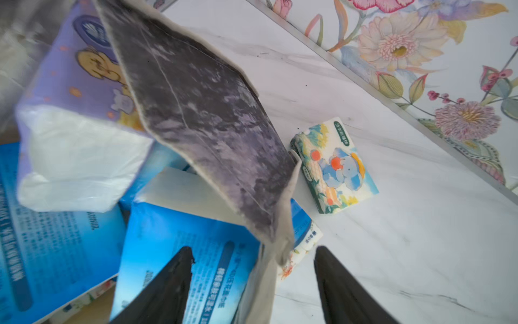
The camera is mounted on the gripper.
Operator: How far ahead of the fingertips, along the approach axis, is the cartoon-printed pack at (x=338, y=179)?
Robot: Looks like 0.187 m.
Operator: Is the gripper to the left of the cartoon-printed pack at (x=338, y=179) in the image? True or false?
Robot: True.
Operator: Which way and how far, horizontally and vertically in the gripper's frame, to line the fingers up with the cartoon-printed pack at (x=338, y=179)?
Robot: Move 0.139 m to the right and 0.077 m down.
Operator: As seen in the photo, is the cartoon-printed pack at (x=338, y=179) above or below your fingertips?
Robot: The cartoon-printed pack at (x=338, y=179) appears above the fingertips in the photo.
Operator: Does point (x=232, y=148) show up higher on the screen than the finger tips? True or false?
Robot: True.
